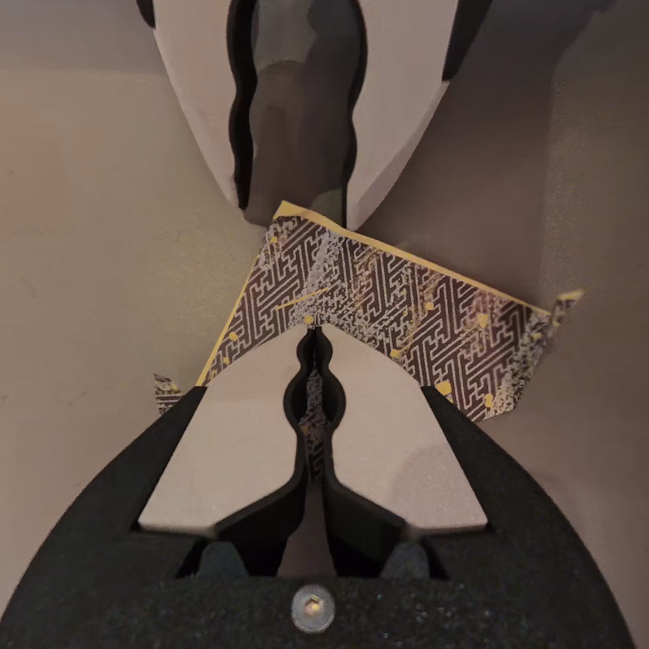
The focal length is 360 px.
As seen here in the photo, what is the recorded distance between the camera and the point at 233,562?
54 millimetres

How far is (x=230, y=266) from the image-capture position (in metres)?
0.154

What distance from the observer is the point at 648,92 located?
0.522 feet

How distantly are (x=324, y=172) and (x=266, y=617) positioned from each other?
15.4 centimetres

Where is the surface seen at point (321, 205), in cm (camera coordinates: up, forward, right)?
(4.9, 15.7, -0.2)

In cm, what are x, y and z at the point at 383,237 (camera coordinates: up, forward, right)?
(3.5, 15.4, 2.4)

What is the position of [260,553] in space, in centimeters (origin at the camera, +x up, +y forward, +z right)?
(-4.6, 6.8, -1.3)

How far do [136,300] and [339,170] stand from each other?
4.02 inches

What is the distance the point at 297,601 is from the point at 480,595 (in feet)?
0.083

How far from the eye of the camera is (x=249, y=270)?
15.3cm

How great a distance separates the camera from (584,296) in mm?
145

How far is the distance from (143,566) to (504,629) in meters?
0.053

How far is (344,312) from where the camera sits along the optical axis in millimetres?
148

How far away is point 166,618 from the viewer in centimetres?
4.4

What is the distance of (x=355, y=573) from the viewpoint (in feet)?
0.423

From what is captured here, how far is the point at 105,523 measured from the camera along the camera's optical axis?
0.196 ft

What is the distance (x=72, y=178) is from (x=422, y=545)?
19.5cm
